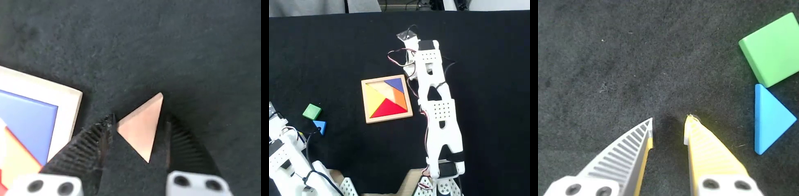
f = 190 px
Between the surface at (679, 65) and the surface at (707, 140), the one that comes first in depth is the surface at (707, 140).
In camera coordinates, the blue triangle seen at (770, 118) has a depth of twelve centimetres.
The distance from the camera to the green square seen at (772, 49) is eleven centimetres.
The camera is separated from the surface at (641, 20) by thirteen centimetres.
